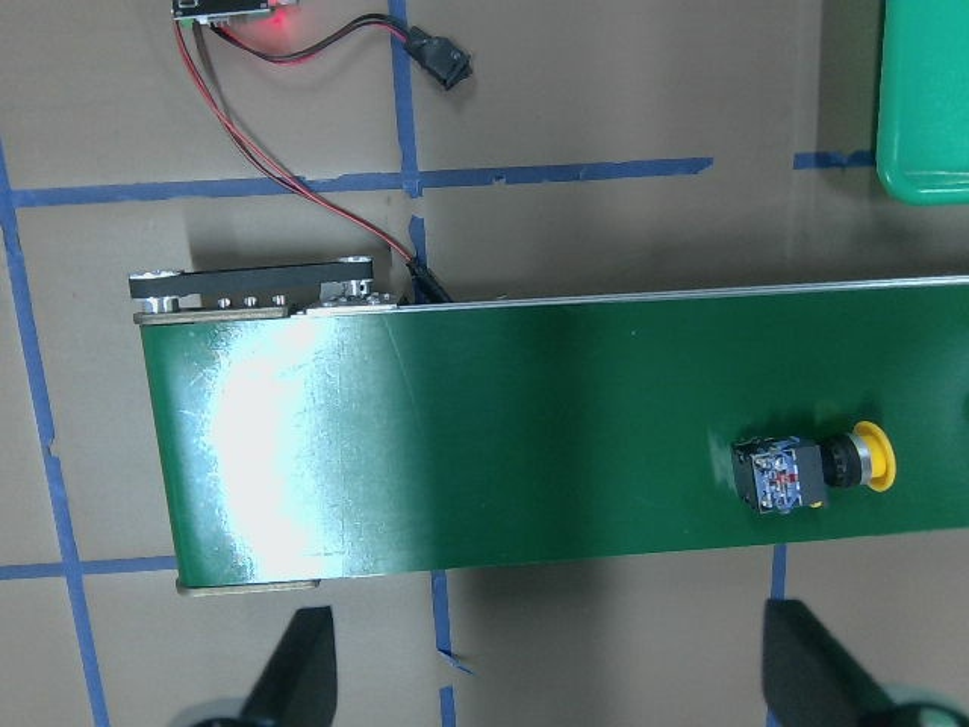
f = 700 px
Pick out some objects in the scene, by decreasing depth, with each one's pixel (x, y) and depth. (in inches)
green plastic tray: [922, 146]; 17.1 in
black cable connector: [424, 280]; 17.0 in
black cable connector: [439, 56]; 15.6 in
green conveyor belt: [454, 436]; 15.1 in

